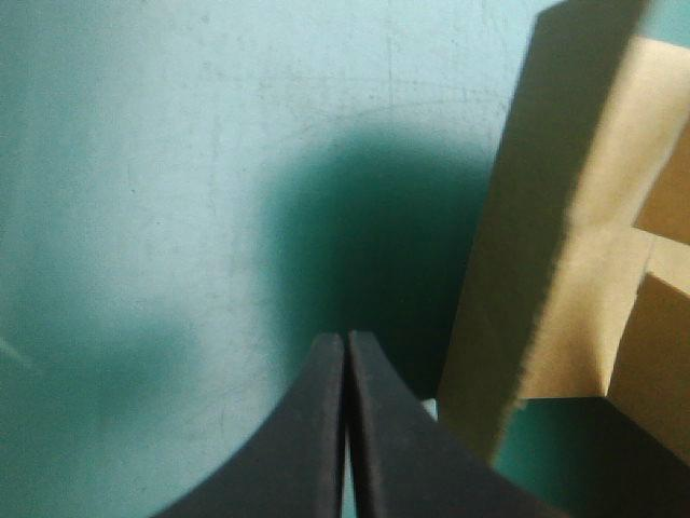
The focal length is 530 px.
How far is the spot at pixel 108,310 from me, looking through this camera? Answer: 20.8 cm.
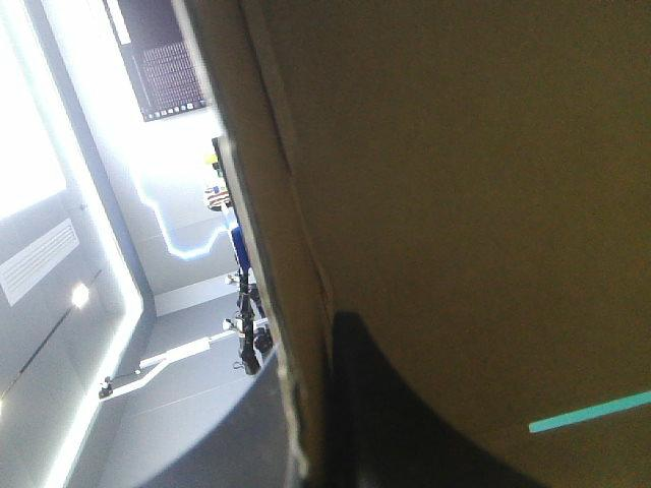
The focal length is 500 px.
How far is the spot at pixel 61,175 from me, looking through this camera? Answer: 349.0 cm.
